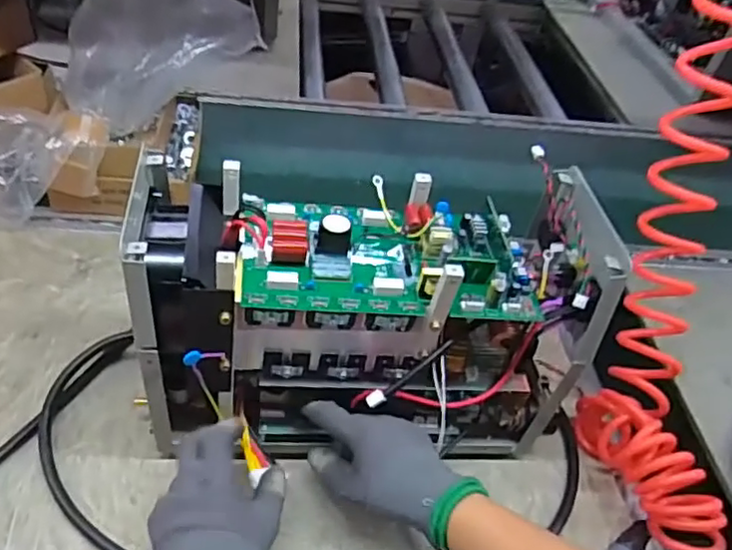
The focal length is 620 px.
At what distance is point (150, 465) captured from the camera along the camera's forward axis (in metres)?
0.540

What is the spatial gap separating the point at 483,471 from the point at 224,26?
0.578m

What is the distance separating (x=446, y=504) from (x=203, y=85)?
0.812 meters

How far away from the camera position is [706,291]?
840 millimetres

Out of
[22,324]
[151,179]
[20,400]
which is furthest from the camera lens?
[22,324]

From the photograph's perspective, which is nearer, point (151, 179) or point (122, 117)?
point (151, 179)

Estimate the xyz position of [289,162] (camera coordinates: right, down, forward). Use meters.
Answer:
(-0.116, -0.162, 0.930)

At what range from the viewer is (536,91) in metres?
1.283

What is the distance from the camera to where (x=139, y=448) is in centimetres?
55.0

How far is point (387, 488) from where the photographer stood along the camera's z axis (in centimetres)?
46.0

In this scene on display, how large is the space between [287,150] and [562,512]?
2.083 ft

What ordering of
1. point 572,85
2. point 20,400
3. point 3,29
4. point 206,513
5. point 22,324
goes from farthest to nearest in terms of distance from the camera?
point 572,85 > point 3,29 > point 22,324 > point 20,400 > point 206,513

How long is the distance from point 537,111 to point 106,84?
80.1 centimetres

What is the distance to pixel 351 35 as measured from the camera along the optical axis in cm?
171.3

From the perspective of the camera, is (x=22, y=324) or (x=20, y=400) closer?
(x=20, y=400)

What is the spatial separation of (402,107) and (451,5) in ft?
2.189

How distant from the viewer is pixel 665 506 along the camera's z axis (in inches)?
21.76

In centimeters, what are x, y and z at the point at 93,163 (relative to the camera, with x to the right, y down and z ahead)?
(-32.5, -13.0, 73.0)

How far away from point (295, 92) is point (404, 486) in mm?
787

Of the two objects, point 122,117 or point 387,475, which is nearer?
point 387,475

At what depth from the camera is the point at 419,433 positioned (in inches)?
20.69

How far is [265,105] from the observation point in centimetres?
105.1

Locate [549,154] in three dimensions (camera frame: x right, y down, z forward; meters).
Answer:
(0.304, -0.197, 1.093)
